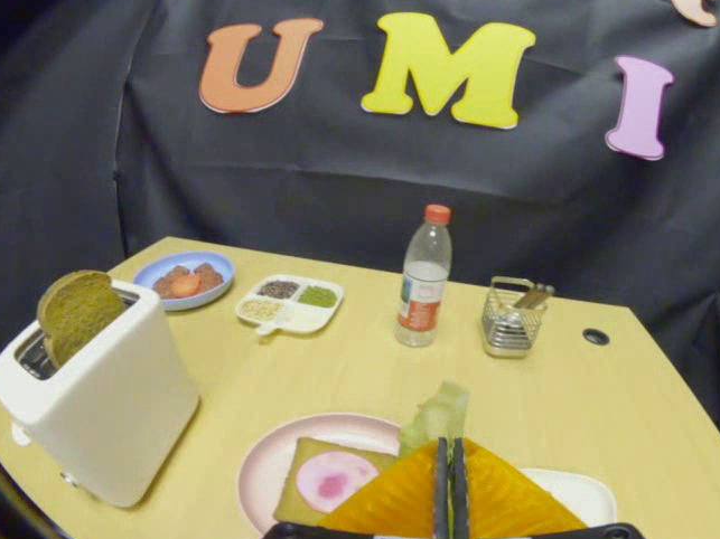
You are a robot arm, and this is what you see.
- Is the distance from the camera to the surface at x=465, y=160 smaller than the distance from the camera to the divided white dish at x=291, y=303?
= no
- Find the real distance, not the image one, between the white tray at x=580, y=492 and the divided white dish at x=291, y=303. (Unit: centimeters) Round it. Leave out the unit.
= 53
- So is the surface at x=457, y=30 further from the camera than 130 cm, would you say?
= no
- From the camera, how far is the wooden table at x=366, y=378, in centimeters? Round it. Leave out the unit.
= 47
